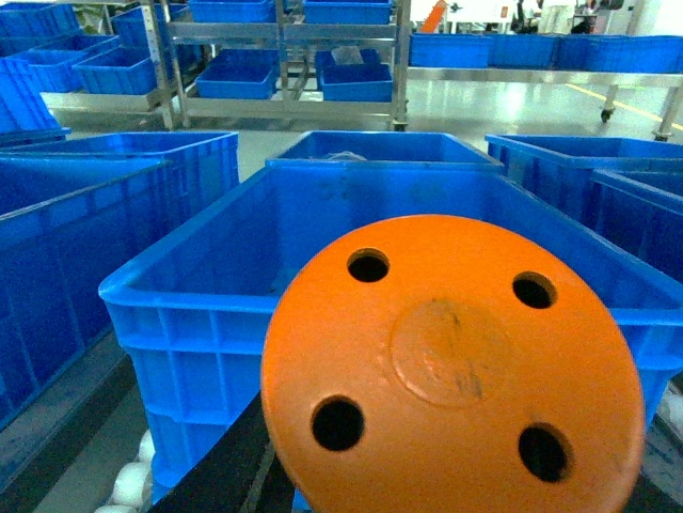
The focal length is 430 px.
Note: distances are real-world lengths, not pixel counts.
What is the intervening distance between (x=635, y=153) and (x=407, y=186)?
68.5 cm

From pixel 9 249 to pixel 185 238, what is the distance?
167 mm

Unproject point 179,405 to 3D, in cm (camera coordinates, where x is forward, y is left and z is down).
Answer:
(23.2, 9.2, 7.7)

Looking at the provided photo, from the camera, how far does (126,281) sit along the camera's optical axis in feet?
0.750

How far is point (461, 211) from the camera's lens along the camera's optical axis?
0.609m

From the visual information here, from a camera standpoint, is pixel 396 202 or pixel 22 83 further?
pixel 22 83

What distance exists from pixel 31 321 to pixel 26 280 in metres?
0.036

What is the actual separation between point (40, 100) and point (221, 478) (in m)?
1.255

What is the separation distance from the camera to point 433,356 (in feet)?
0.236

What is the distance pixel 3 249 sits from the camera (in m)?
0.341

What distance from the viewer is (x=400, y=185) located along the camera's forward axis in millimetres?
598

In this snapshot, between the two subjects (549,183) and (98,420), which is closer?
(98,420)

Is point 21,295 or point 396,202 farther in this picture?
point 396,202

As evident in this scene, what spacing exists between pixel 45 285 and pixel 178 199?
354 millimetres

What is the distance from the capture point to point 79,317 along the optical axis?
1.411 ft

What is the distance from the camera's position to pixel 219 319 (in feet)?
0.701

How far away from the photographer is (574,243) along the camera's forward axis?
0.339m

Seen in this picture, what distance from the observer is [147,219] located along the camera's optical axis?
0.570m

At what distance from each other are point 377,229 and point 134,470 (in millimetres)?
322

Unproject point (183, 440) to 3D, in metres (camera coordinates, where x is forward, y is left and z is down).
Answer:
(0.252, 0.098, 0.104)

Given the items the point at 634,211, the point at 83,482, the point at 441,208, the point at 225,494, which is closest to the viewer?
the point at 225,494

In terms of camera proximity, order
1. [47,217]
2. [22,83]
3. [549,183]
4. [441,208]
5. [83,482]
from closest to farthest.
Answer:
[83,482], [47,217], [441,208], [549,183], [22,83]

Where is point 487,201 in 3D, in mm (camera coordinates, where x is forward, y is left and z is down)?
(584, -189, -87)
